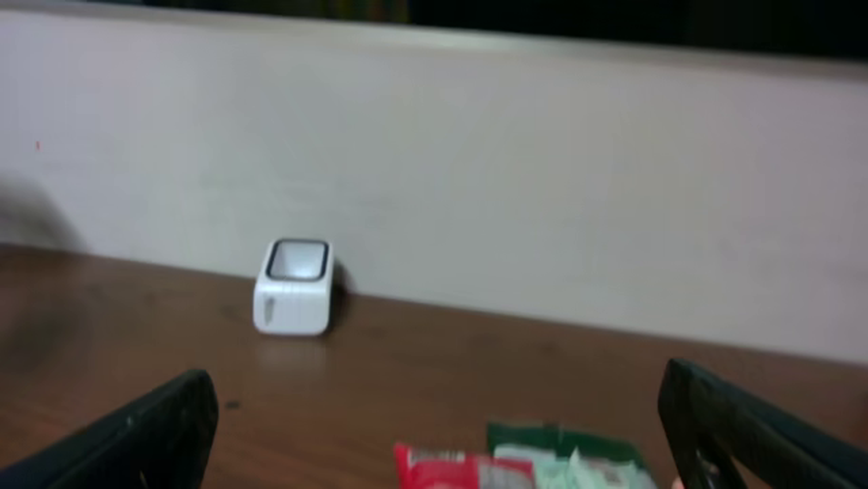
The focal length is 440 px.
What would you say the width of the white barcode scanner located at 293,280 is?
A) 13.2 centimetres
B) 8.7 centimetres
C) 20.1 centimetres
B) 8.7 centimetres
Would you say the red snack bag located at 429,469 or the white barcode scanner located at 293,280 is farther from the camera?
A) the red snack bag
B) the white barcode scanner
B) the white barcode scanner
